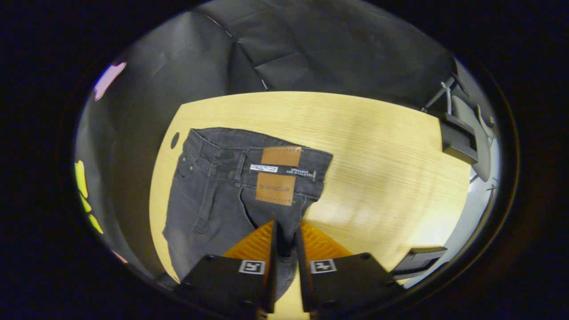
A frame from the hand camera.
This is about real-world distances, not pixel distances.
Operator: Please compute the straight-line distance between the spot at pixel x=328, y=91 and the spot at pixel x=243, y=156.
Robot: It comes to 71.4 cm.
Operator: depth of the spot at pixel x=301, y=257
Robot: Depth: 7.8 cm.
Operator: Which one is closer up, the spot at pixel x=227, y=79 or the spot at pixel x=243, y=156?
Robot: The spot at pixel x=243, y=156 is closer.
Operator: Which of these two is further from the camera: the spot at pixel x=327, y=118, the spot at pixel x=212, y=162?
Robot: Probably the spot at pixel x=212, y=162.
